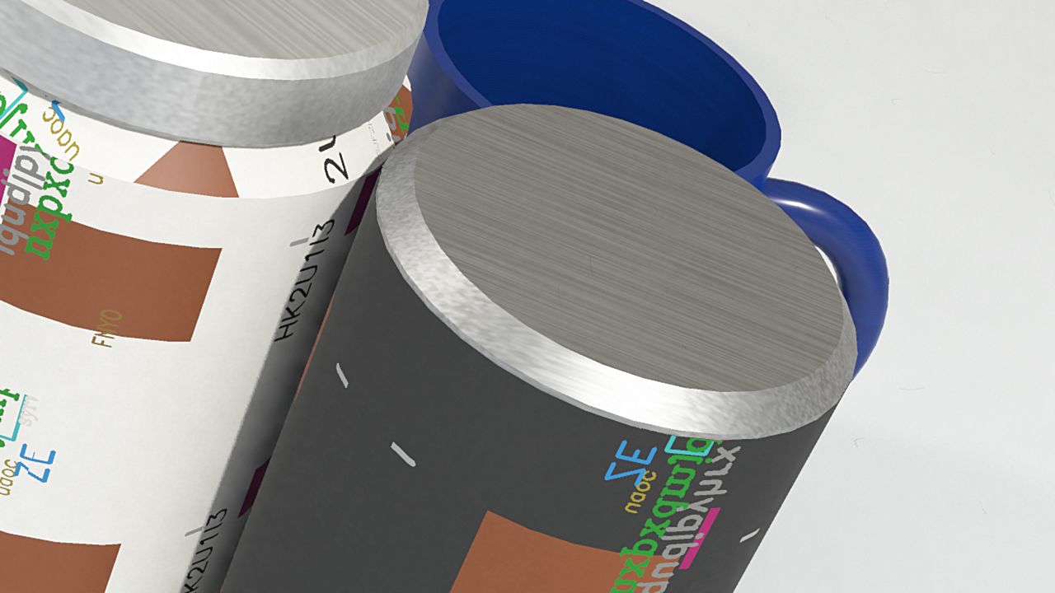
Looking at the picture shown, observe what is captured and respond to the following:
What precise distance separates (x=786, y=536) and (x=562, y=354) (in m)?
0.184

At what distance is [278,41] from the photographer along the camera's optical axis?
315mm

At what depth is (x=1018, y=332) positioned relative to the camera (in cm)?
57.1

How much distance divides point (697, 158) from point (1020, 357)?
9.23 inches

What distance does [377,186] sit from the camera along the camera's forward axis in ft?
1.055

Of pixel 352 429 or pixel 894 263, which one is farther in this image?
pixel 894 263

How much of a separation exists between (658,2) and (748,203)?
31.2cm

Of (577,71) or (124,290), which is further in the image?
(577,71)

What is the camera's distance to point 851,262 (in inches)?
16.85

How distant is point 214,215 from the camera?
1.042 feet

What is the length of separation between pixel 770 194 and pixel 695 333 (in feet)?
0.379

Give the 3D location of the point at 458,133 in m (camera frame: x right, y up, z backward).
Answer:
(-0.010, 0.024, -0.331)

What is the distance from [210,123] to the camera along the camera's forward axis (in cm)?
31.1

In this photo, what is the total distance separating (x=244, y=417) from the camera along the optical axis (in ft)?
1.153

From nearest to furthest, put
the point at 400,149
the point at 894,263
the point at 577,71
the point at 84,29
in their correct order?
the point at 84,29, the point at 400,149, the point at 577,71, the point at 894,263

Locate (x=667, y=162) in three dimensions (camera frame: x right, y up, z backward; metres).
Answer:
(0.021, 0.020, -0.346)

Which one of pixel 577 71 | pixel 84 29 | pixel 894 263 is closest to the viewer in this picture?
pixel 84 29

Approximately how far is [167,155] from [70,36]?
0.070ft

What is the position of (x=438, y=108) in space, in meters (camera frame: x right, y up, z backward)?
(-0.016, 0.033, -0.393)

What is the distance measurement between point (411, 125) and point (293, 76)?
89 millimetres

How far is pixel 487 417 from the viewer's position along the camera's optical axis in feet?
0.990

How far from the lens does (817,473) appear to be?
1.612 ft
